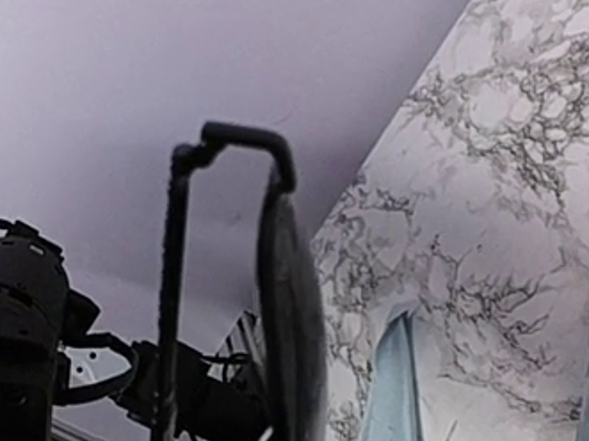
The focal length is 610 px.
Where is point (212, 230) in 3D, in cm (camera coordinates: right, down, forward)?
(-10.5, 1.2, 78.6)

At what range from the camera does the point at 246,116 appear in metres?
0.754

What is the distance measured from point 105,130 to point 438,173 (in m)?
0.401

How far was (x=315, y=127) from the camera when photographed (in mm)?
775

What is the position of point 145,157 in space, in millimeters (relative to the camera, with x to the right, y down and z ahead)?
(-183, -79, 739)

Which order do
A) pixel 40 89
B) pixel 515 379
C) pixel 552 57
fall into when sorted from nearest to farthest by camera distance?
pixel 515 379 → pixel 552 57 → pixel 40 89

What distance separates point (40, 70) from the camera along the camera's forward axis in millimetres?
686

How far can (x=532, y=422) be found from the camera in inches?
12.34

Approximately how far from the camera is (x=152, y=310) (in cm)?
78.5

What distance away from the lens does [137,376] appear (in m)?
0.529

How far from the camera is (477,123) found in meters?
0.550

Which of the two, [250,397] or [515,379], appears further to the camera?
[250,397]

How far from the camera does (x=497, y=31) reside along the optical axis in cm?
60.9

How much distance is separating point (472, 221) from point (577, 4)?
0.763 ft

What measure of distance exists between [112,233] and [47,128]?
156mm

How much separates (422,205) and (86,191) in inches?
16.30

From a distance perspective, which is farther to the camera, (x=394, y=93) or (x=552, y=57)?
(x=394, y=93)

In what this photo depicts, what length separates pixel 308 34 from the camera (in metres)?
0.745

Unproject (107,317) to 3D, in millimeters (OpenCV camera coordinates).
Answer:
(-245, 125, 774)

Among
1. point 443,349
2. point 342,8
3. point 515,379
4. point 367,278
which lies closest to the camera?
point 515,379

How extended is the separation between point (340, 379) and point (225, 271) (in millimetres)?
322

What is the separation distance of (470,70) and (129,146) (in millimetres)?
409
